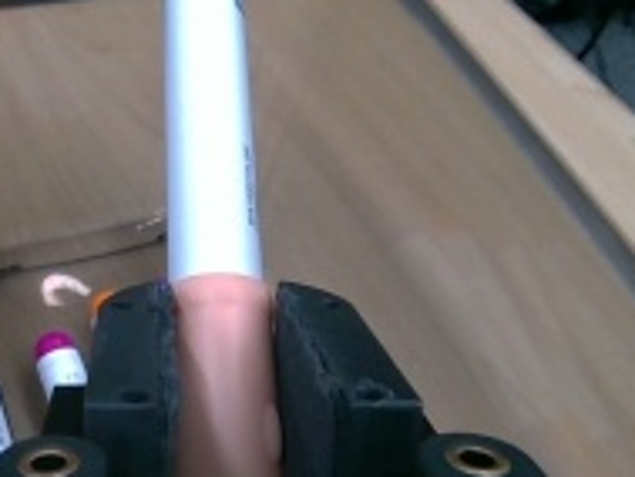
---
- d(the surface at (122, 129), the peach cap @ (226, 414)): 259 millimeters.
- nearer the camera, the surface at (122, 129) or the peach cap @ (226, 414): The peach cap @ (226, 414).
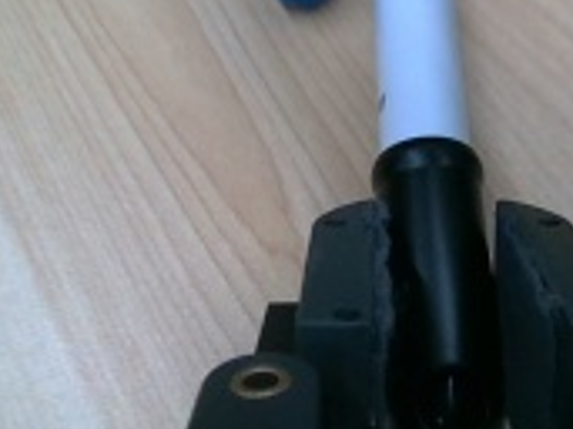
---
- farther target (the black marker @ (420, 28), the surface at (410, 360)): The black marker @ (420, 28).
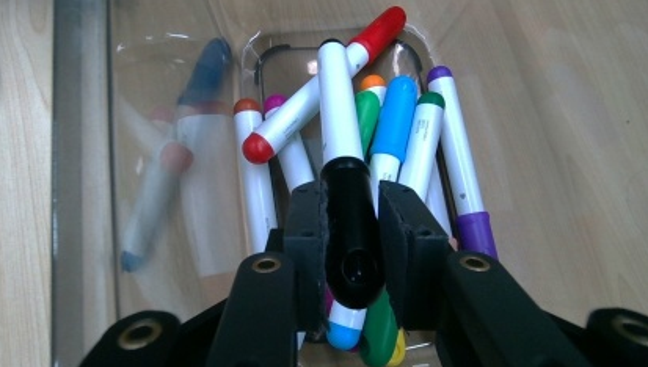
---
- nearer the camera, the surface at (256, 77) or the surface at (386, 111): The surface at (386, 111).
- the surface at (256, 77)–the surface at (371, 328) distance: 152 millimeters.
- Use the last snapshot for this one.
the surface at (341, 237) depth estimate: 88 millimeters.
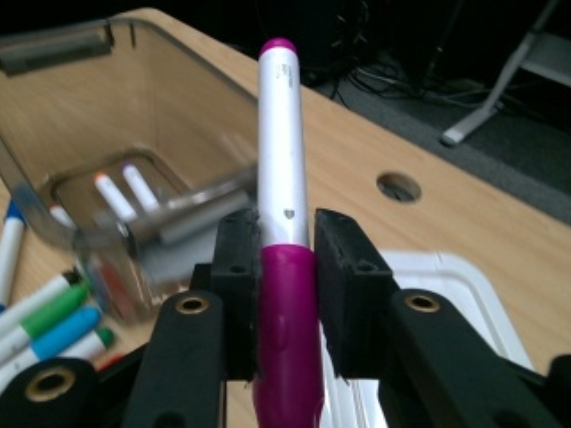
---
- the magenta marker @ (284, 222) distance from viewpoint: 99 millimeters.
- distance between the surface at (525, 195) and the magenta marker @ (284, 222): 1681 millimeters.
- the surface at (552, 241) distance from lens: 410 millimeters.
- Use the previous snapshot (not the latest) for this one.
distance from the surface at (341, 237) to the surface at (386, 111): 105 millimeters.
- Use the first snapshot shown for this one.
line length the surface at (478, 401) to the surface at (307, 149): 137 millimeters.
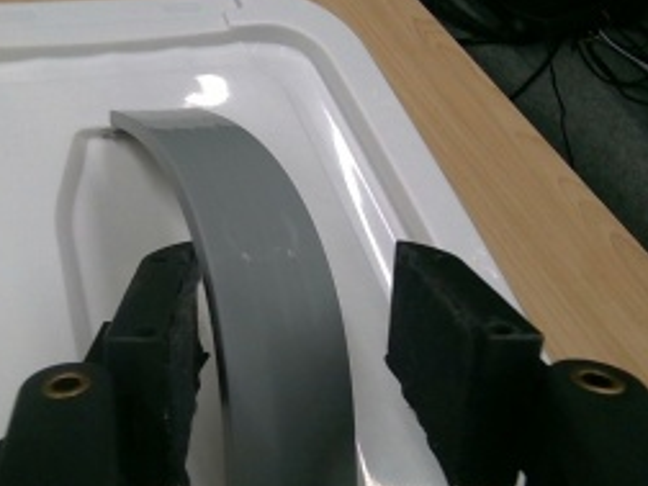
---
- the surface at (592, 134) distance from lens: 1515 millimeters.
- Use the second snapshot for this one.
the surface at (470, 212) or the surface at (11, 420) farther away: The surface at (11, 420).
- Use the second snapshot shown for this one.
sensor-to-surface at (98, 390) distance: 118 millimeters.
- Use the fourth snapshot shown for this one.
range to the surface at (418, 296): 71 millimeters.
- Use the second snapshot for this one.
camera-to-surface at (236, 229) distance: 127 millimeters.
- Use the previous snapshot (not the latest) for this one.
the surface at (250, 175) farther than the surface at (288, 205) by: 117 millimeters.
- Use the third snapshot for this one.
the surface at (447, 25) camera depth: 225 millimeters.
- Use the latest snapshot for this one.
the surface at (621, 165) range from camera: 1479 millimeters.
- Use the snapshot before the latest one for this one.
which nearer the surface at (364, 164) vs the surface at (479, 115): The surface at (364, 164).
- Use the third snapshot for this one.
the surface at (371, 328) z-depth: 147 millimeters.
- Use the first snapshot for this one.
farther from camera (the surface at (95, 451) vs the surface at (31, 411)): The surface at (31, 411).
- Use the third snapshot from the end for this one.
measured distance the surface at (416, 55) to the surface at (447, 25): 33 millimeters.
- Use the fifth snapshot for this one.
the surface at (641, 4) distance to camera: 1777 millimeters.
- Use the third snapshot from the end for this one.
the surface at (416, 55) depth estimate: 218 millimeters.
